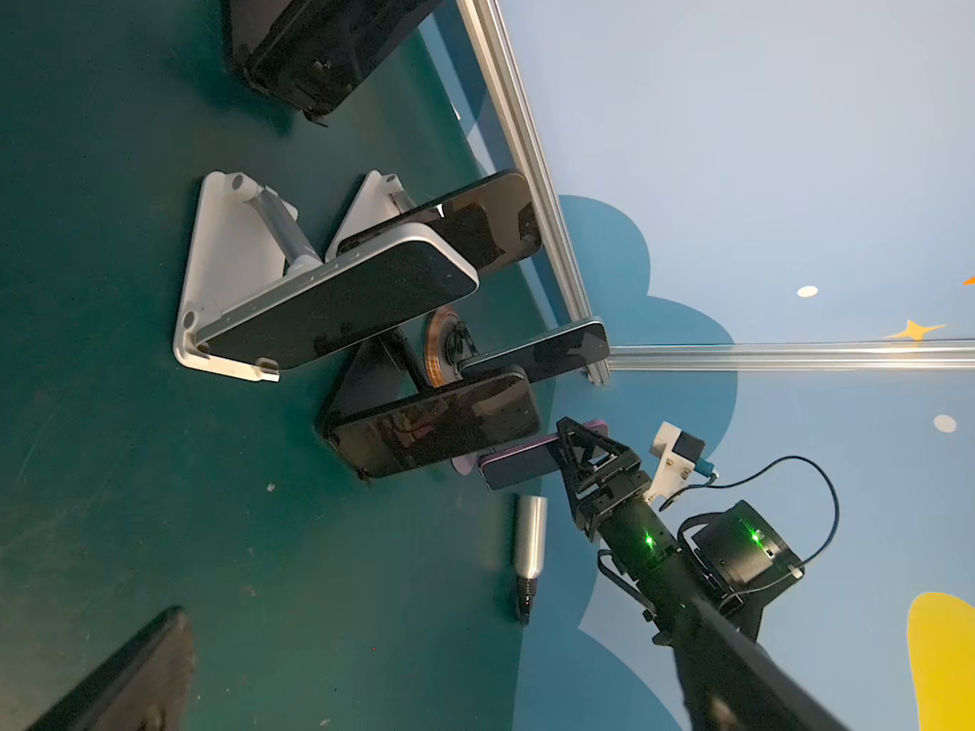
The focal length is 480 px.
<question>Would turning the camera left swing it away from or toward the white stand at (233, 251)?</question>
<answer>Toward</answer>
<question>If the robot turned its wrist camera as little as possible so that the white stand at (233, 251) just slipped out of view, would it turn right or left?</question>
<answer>Right</answer>
